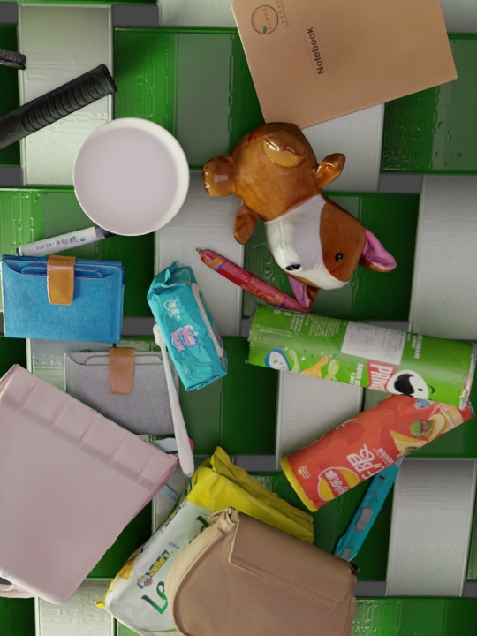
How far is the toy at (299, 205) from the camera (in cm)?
83.9
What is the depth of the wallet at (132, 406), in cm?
92.3
